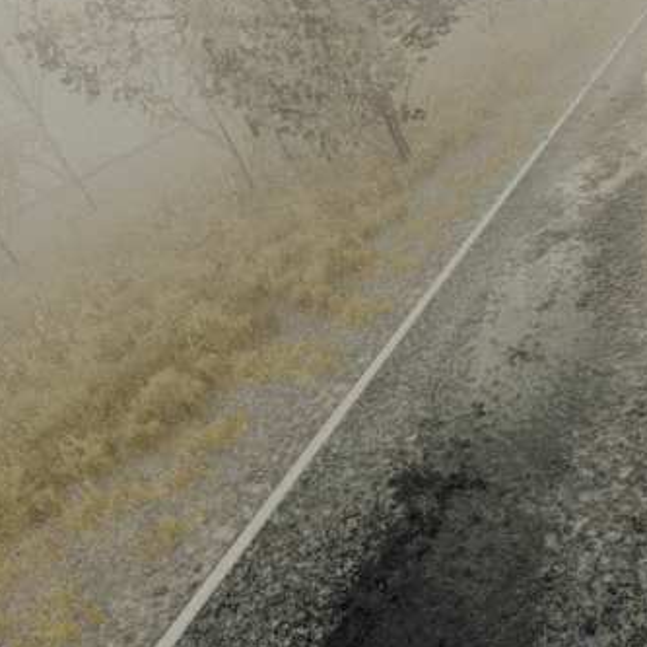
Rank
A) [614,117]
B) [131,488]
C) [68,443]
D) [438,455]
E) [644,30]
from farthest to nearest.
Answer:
[644,30], [614,117], [68,443], [131,488], [438,455]

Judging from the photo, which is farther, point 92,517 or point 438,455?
point 92,517

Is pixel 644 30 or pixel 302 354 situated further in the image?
pixel 644 30

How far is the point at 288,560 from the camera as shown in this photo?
422cm

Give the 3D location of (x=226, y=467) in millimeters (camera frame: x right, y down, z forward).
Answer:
(-921, 1425, 6107)

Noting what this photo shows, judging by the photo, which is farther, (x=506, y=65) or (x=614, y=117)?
(x=506, y=65)

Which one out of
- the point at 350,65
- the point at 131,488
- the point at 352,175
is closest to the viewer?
the point at 131,488

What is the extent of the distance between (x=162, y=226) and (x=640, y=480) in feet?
48.0

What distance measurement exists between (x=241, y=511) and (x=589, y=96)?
36.3ft

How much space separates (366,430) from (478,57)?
18968 millimetres

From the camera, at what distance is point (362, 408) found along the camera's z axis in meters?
5.66

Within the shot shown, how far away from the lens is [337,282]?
31.0ft

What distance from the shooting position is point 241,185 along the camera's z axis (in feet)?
57.5

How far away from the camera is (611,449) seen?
370cm

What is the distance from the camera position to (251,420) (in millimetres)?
6744

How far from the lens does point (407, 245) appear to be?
946 cm

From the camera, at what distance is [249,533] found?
4750 millimetres

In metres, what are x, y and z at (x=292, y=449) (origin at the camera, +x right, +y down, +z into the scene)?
(-0.28, 1.20, 5.82)

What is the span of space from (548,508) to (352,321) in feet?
15.3

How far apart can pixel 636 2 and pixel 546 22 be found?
3234 mm

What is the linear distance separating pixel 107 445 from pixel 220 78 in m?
10.4

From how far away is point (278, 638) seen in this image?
11.8 feet
